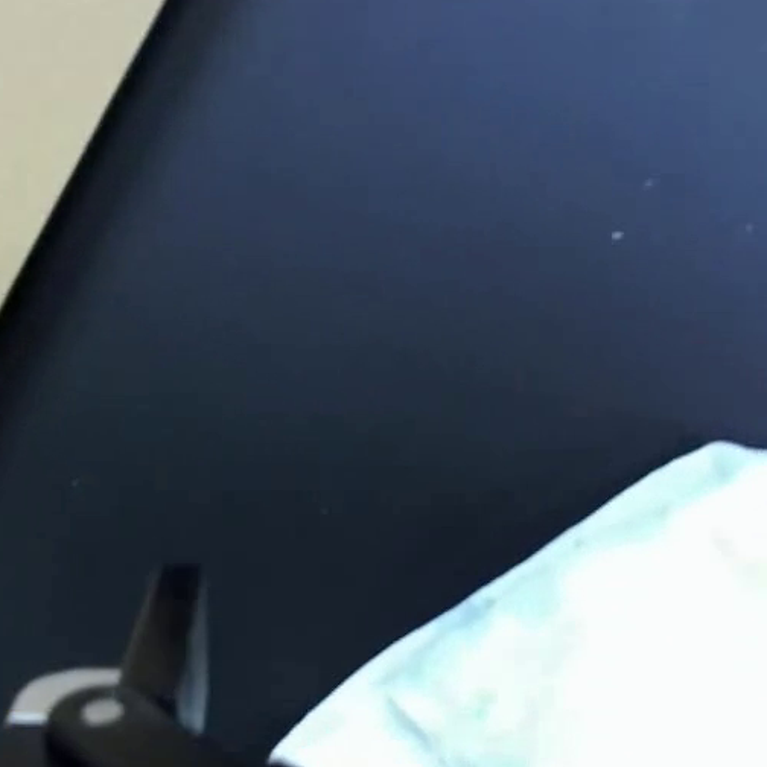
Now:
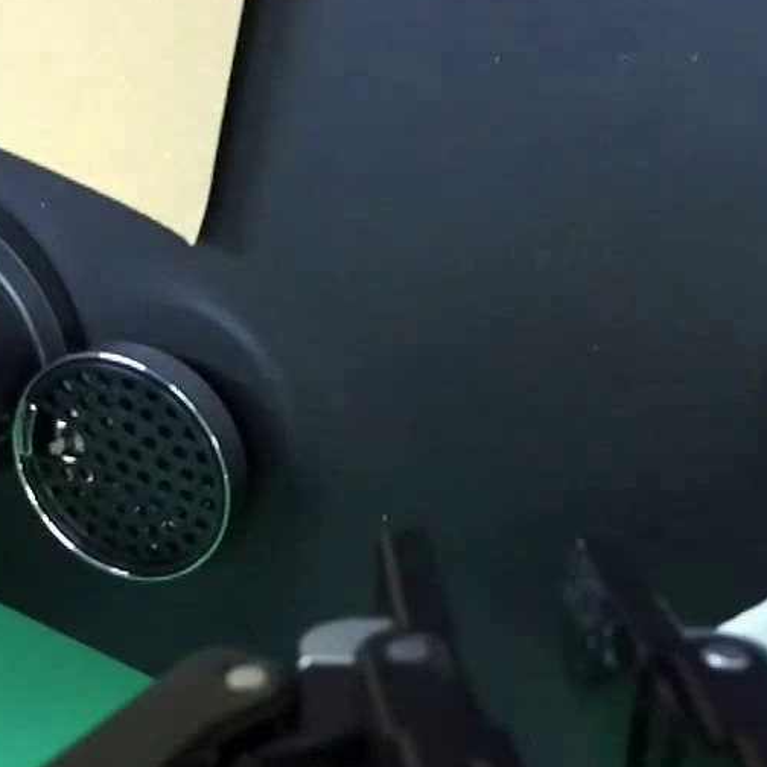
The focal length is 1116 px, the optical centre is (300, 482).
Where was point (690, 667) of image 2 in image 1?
on the gripper
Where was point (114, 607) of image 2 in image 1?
out of view
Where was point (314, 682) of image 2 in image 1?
on the gripper
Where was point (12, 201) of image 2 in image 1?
out of view
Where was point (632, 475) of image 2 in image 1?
out of view
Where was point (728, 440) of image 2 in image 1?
out of view
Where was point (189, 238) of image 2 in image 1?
out of view
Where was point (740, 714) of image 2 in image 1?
on the gripper
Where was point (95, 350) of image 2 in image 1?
out of view
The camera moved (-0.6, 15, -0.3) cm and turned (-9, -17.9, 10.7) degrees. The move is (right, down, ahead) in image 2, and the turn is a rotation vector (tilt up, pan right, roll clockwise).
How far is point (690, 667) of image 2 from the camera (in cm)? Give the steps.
Same point in image 1: it moves with the camera, so can't triangulate
Depth ~ 12.6 cm
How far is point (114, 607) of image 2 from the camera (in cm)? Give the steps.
Same point in image 1: out of view, so can't triangulate
Depth ~ 48.4 cm
